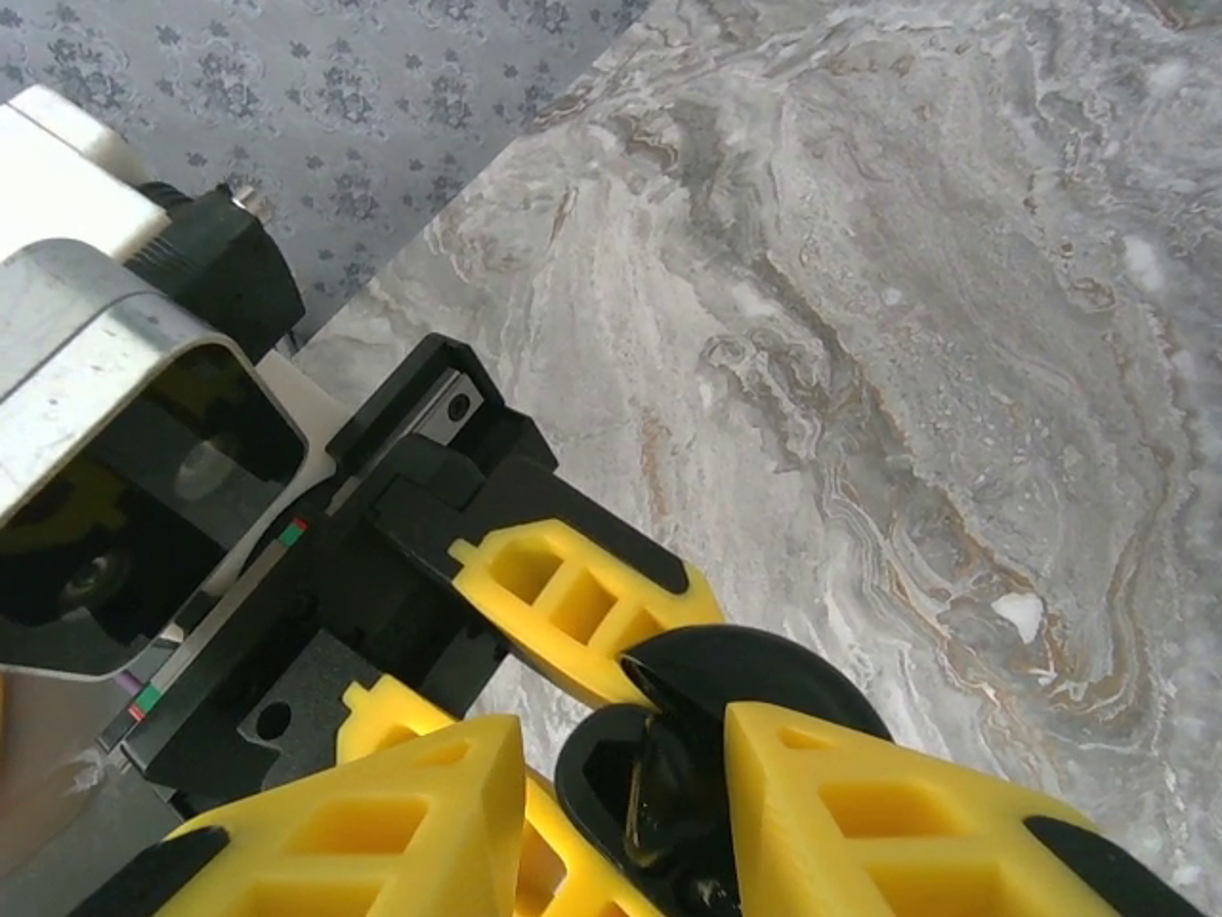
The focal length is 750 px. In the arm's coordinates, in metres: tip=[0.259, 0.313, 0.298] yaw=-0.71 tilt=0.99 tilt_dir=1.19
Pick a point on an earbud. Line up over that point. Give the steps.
Earbud: pixel (673, 822)
Spot straight below the gripper: (655, 749)
Gap right in the picture ≈ 0.002 m
Gap up in the picture ≈ -0.009 m
Picture right, in the arm's axes = (cos(yaw), sin(yaw)) = (cos(-0.71), sin(-0.71)) = (0.758, -0.652)
Picture up, in the arm's axes = (-sin(yaw), cos(yaw)) = (0.652, 0.758)
Move = gap right × picture right + gap up × picture up = 0.002 × (0.758, -0.652) + (-0.009) × (0.652, 0.758) = (-0.004, -0.008) m
New position = tip + move = (0.259, 0.313) + (-0.004, -0.008) = (0.255, 0.305) m
Length of the move = √((-0.004)² + (-0.008)²) = 0.009 m
Lined up to begin with (within 0.02 m)? 0.009 < 0.02, so yes
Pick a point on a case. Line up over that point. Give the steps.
Case: pixel (764, 673)
Spot straight below the gripper: (655, 749)
Gap right in the picture ≈ 0.016 m
Gap up in the picture ≈ 0.009 m
Picture right, in the arm's axes = (cos(yaw), sin(yaw)) = (cos(-0.71), sin(-0.71)) = (0.758, -0.652)
Picture up, in the arm's axes = (-sin(yaw), cos(yaw)) = (0.652, 0.758)
Move = gap right × picture right + gap up × picture up = 0.016 × (0.758, -0.652) + 0.009 × (0.652, 0.758) = (0.018, -0.004) m
New position = tip + move = (0.259, 0.313) + (0.018, -0.004) = (0.277, 0.309) m
Length of the move = √(0.018² + (-0.004)²) = 0.018 m
Lined up to begin with (within 0.02 m)? 0.018 < 0.02, so yes
